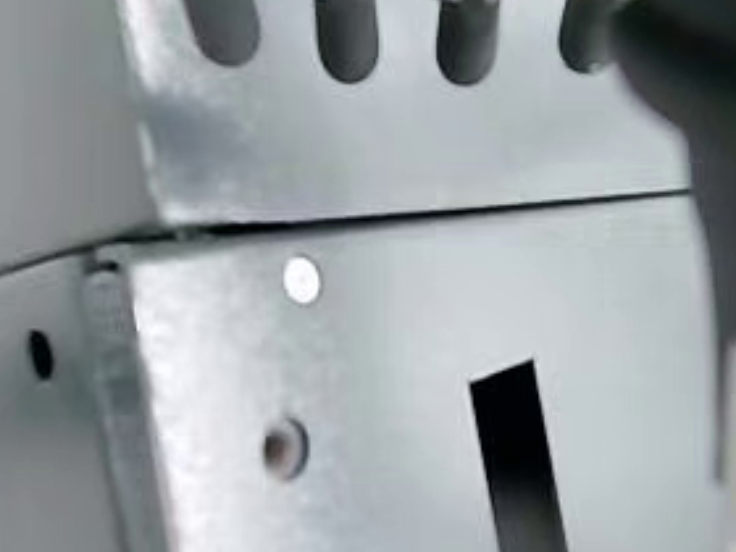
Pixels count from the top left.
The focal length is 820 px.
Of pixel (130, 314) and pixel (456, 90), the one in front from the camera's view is pixel (130, 314).
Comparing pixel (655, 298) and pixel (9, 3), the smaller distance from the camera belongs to pixel (9, 3).
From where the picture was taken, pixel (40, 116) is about 185 mm away.
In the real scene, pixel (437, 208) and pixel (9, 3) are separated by 109 mm, point to point.
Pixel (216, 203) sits 169 mm from the camera.
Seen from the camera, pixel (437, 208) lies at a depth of 224 mm.
